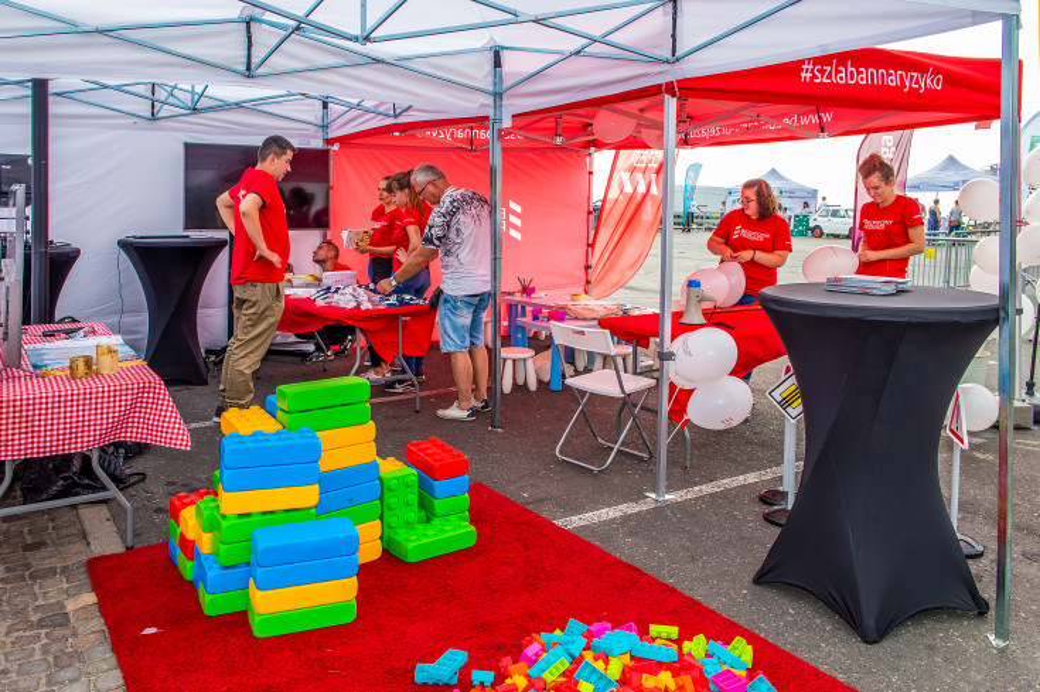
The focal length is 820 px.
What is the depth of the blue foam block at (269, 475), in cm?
294.5
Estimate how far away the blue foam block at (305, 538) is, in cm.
285.4
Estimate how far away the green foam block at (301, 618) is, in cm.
287.5
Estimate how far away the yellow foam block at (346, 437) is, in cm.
333.6
